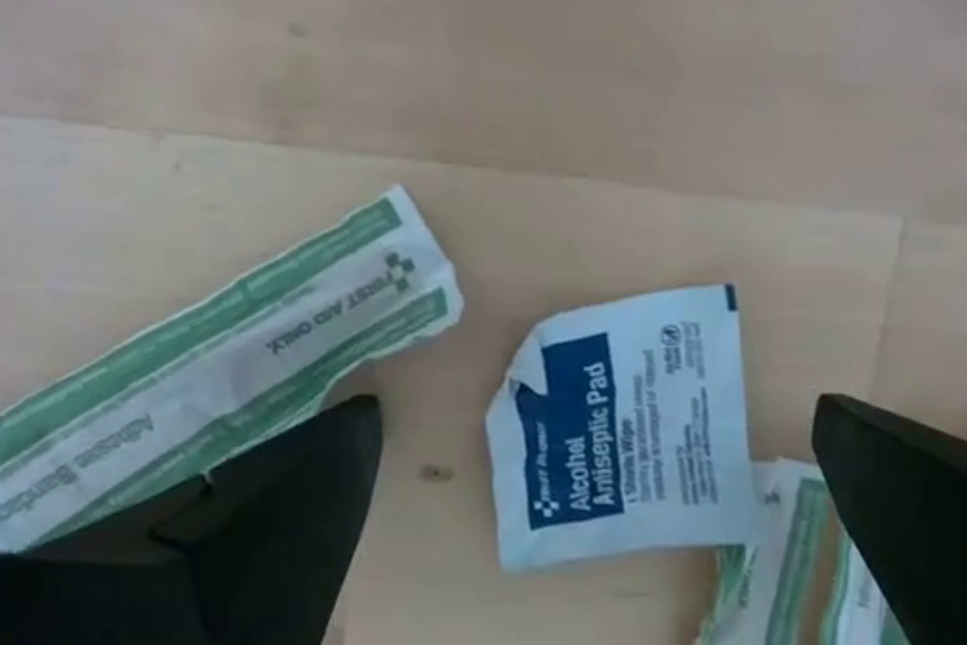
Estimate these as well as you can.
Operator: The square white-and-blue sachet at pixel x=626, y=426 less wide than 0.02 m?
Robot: No
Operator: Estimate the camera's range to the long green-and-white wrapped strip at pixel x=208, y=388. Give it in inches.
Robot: 4.0 in
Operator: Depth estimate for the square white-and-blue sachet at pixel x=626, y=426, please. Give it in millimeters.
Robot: 113 mm
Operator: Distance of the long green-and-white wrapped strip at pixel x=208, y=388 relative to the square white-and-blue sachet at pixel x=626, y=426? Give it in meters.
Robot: 0.072 m
